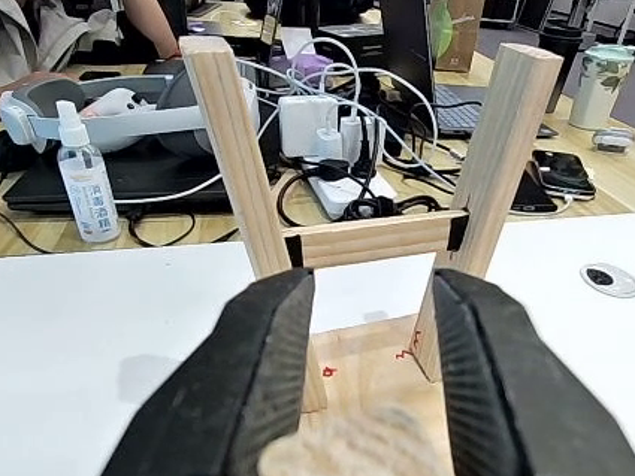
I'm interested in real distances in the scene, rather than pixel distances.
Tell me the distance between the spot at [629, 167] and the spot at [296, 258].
My estimate is 743 mm.
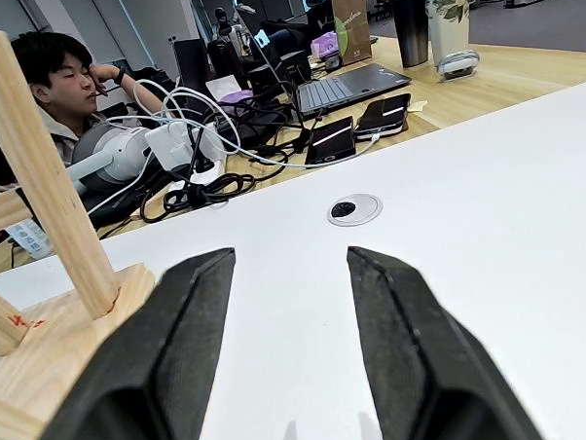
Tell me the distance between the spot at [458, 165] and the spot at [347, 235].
My estimate is 147 mm.
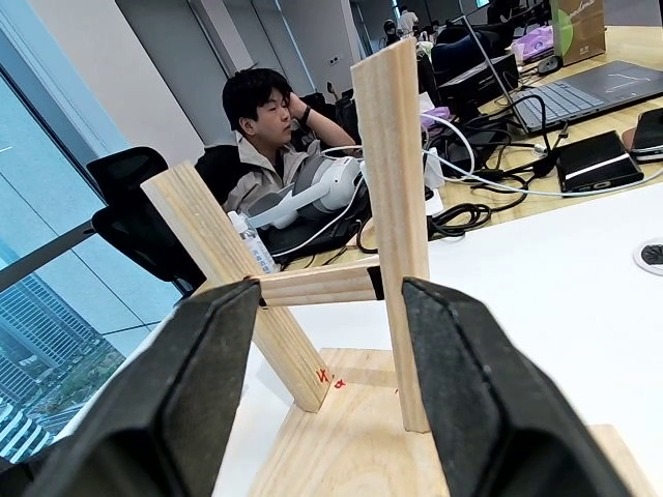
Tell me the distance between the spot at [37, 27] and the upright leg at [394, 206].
My estimate is 1779 mm.
